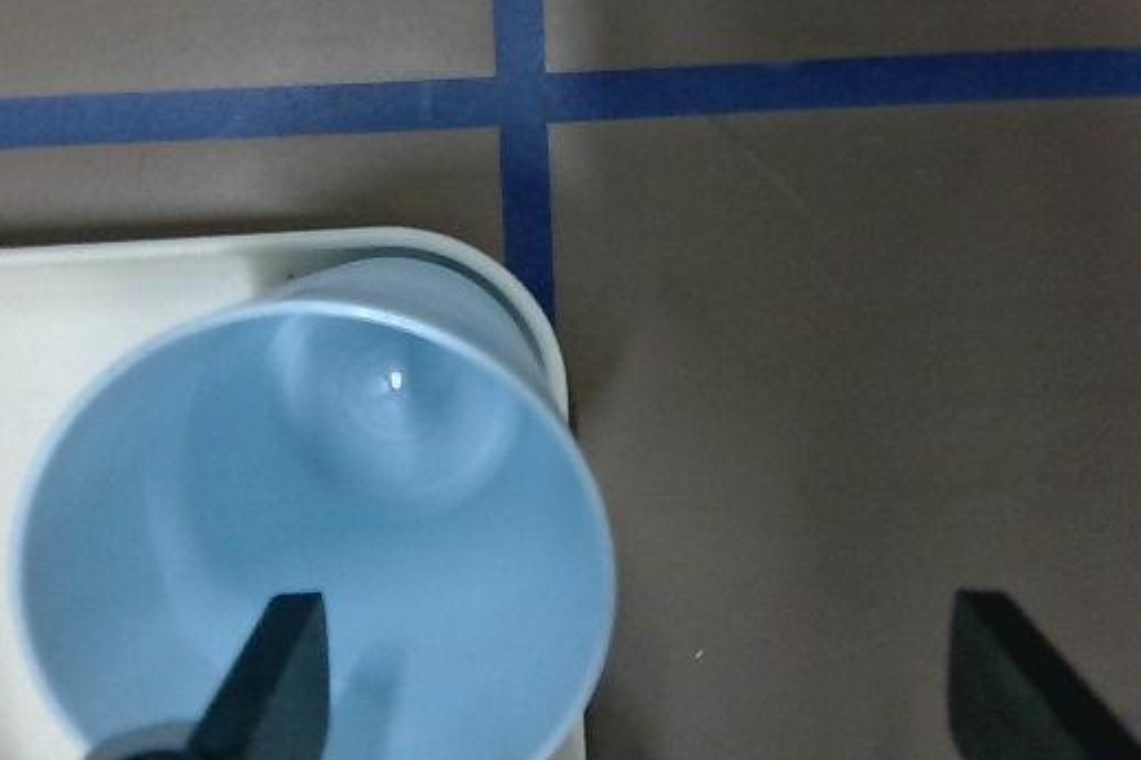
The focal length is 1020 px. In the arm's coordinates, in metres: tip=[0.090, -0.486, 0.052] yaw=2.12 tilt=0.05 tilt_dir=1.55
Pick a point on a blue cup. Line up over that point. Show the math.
Blue cup: pixel (351, 435)
Going straight down, the gripper lands at: (617, 478)
Gap right in the image ≈ -0.055 m
Gap up in the image ≈ 0.014 m
Image right, in the arm's axes = (cos(yaw), sin(yaw)) = (cos(2.12), sin(2.12)) = (-0.522, 0.853)
Image up, in the arm's axes = (-sin(yaw), cos(yaw)) = (-0.853, -0.522)
Move = gap right * image right + gap up * image up = -0.055 * (-0.522, 0.853) + 0.014 * (-0.853, -0.522) = (0.017, -0.054) m
Goal = tip + move = (0.090, -0.486) + (0.017, -0.054) = (0.107, -0.540) m
Distance to move = sqrt(0.017^2 + (-0.054)^2) = 0.057 m
Lined up to begin with (within 0.02 m)? 0.057 >= 0.02, so no
